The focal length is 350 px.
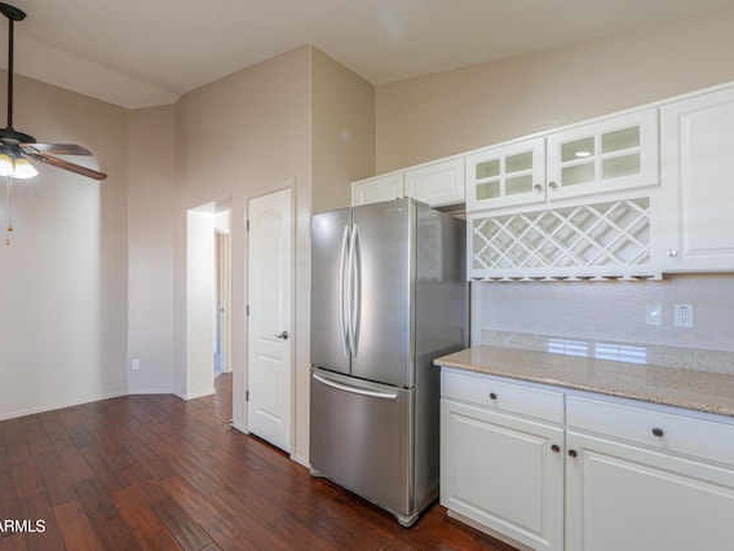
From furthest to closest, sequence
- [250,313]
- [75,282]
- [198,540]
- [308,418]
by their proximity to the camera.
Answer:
[75,282] > [250,313] > [308,418] > [198,540]

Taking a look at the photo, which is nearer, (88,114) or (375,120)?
(375,120)

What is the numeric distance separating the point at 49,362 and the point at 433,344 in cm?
409

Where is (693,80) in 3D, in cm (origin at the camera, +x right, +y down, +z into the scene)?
(172, -103, 185)

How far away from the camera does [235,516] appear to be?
6.73 feet

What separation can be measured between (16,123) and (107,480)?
11.5 feet

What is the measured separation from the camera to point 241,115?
10.7ft

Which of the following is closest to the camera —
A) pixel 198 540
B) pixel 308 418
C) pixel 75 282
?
pixel 198 540

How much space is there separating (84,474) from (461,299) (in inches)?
115

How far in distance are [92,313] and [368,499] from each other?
3.75 meters

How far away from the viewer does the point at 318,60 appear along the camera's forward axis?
2.73 m

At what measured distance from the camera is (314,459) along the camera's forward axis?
7.94 ft

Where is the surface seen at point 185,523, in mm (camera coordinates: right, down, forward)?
(-1026, 1400, 1989)

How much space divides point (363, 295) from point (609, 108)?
1.83 metres

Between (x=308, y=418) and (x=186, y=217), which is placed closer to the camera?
(x=308, y=418)

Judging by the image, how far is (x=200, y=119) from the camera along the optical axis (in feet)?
12.4

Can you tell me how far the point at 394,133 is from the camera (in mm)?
3123

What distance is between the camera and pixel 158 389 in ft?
13.8

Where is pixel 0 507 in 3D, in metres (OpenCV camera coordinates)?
(-2.19, 1.39, 2.11)

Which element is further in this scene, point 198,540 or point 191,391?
point 191,391

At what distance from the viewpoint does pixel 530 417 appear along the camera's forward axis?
1693mm

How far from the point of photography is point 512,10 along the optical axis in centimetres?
207

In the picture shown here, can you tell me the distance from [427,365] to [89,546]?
6.54 feet
